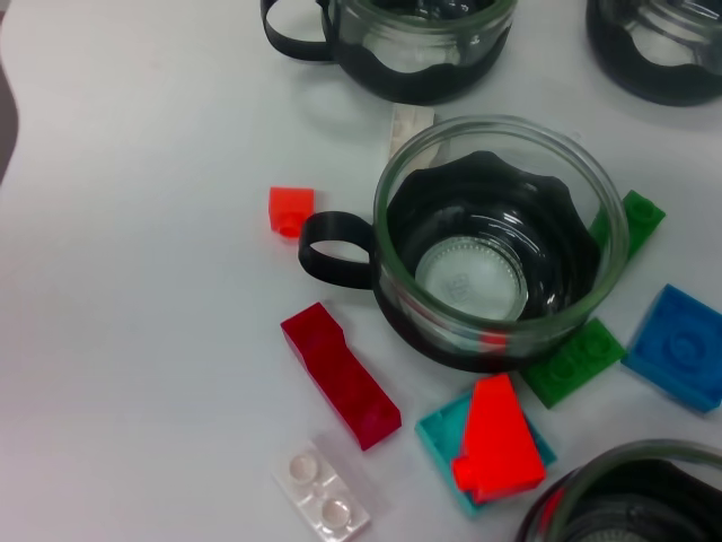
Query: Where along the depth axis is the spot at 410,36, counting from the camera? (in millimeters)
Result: 236 mm
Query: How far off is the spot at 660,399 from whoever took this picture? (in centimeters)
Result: 23.2 cm
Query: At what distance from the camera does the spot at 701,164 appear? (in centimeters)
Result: 27.3 cm
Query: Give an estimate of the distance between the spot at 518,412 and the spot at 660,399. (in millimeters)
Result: 63 mm
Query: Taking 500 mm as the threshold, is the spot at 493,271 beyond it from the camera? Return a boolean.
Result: false
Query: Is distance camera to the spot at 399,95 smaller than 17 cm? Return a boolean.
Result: false
